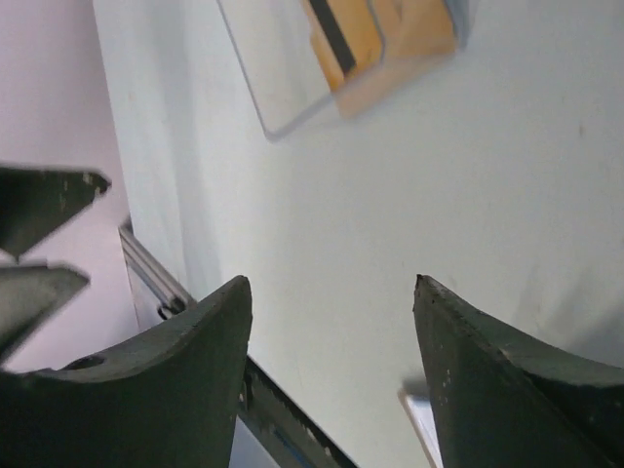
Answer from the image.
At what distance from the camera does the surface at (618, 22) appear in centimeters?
14.8
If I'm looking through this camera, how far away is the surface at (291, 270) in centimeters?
37.3
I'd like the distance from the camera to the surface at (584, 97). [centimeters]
16.3
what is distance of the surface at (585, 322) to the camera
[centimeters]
18.9
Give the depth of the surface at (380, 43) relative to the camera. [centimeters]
22.3
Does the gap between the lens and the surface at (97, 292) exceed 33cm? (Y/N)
Y
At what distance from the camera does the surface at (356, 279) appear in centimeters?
30.8
